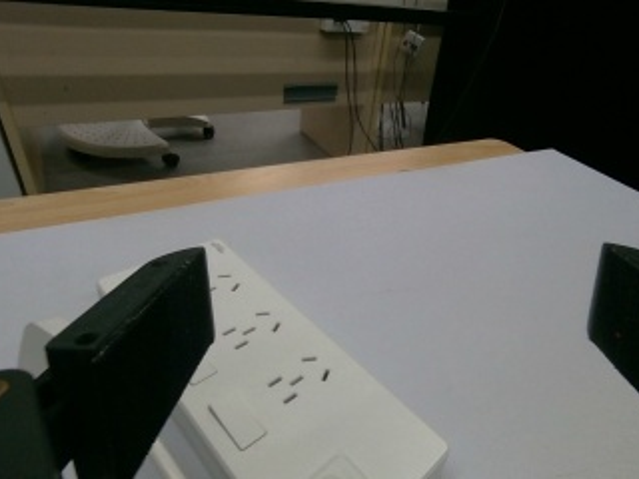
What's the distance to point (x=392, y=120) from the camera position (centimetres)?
182.0cm
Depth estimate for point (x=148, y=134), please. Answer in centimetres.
175.2cm
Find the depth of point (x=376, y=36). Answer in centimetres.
148.1cm
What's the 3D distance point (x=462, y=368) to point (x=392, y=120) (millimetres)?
1672mm
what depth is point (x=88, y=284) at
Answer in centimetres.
30.9cm
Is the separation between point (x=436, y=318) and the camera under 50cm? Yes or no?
Yes
